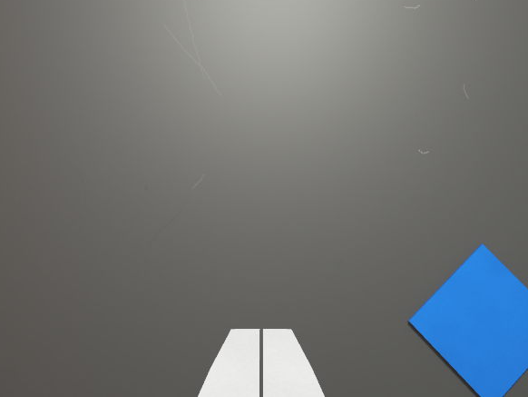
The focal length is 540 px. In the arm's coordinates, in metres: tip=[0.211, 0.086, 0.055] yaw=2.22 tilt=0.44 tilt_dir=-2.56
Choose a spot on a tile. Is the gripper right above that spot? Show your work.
Tile: at (486, 324)
Going straight down, the gripper lands at: (253, 307)
Gap right in the image ≈ 0.120 m
Gap up in the image ≈ -0.008 m
Image right, in the arm's axes = (cos(yaw), sin(yaw)) = (cos(2.22), sin(2.22)) = (-0.605, 0.797)
Image up, in the arm's axes = (-sin(yaw), cos(yaw)) = (-0.797, -0.605)
Move = gap right × image right + gap up × image up = 0.120 × (-0.605, 0.797) + (-0.008) × (-0.797, -0.605) = (-0.066, 0.100) m
Goal = tip + move = (0.211, 0.086) + (-0.066, 0.100) = (0.145, 0.186) m
Distance to move = √((-0.066)² + 0.100²) = 0.120 m
Lined up (within 0.02 m)? 0.120 ≥ 0.02, so no
